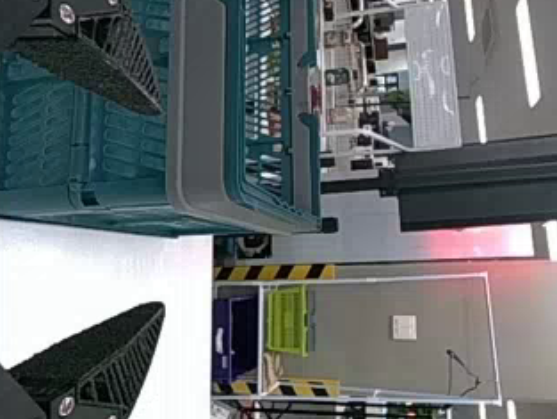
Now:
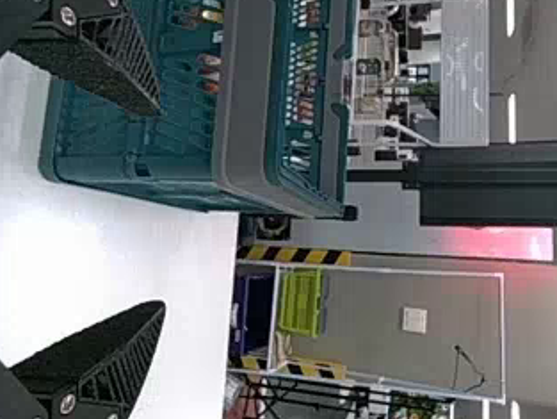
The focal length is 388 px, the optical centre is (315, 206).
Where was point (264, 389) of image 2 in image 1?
[257, 413]
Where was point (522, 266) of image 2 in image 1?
[504, 263]
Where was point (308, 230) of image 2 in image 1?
[290, 246]
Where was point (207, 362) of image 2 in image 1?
[188, 399]
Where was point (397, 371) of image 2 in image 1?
[392, 382]
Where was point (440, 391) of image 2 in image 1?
[436, 398]
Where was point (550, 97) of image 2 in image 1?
[515, 96]
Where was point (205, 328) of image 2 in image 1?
[183, 362]
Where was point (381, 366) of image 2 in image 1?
[375, 378]
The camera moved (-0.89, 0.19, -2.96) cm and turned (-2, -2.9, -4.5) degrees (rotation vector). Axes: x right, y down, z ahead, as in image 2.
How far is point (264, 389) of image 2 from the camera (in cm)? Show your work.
Same point in image 1: (257, 413)
Lens distortion: small
With the camera's turn undone = (257, 413) rotated by (2, 2.9, 4.5) degrees = (263, 390)
Shift in x = 263 - 264 = -1 px, too small to triangulate
Estimated depth ~ 257.6 cm
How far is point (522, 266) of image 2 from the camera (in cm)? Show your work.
Same point in image 1: (504, 263)
Lens distortion: small
With the camera's turn undone = (504, 263) rotated by (2, 2.9, 4.5) degrees = (523, 266)
Shift in x = 523 - 522 = 1 px, too small to triangulate
Estimated depth ~ 205.2 cm
